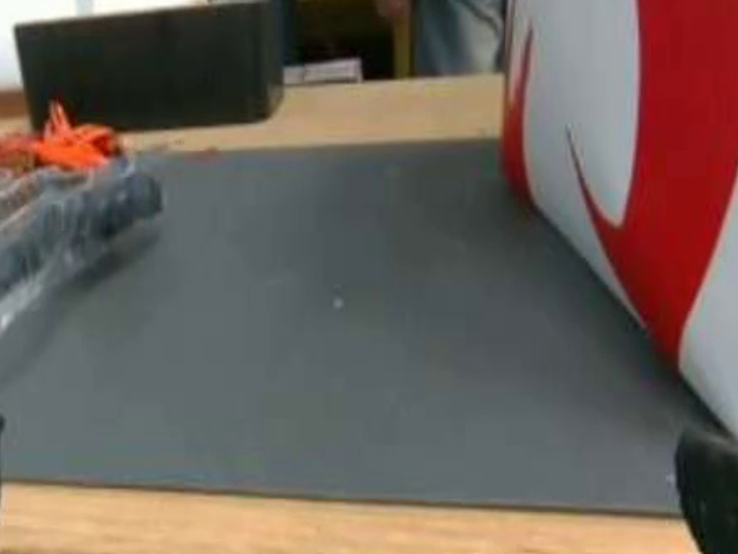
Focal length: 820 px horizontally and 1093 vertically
Input: The spot at pixel (0, 91) is less than 56 centimeters from camera, true? Return a boolean.
Output: False
Input: The spot at pixel (74, 417) is less than 10 centimeters from camera, true? Return a boolean.
Output: False
Input: The spot at pixel (265, 17) is less than 100 centimeters from camera, true? Return a boolean.
Output: True
Input: The spot at pixel (233, 154) is less than 90 centimeters from camera, true? Return a boolean.
Output: True
Input: The spot at pixel (727, 20) is less than 20 centimeters from camera, true? Return a boolean.
Output: False
